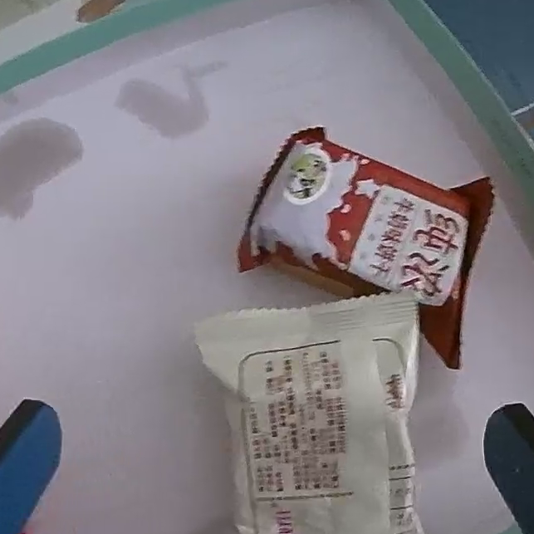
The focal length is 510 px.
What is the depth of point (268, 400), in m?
0.14
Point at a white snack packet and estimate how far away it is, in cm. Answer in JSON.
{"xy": [321, 383], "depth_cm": 13.7}
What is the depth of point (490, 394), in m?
0.16
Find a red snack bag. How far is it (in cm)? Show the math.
Location: (340, 218)
Edges: (251, 206), (469, 273)
Apparent size = sqrt((469 - 251)^2 + (273 - 206)^2) = 228 px
Real size: about 7.1 cm
Depth = focal length * real size / apparent size = 510 * 7.1 / 228 = 15.9 cm
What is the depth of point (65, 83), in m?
0.21
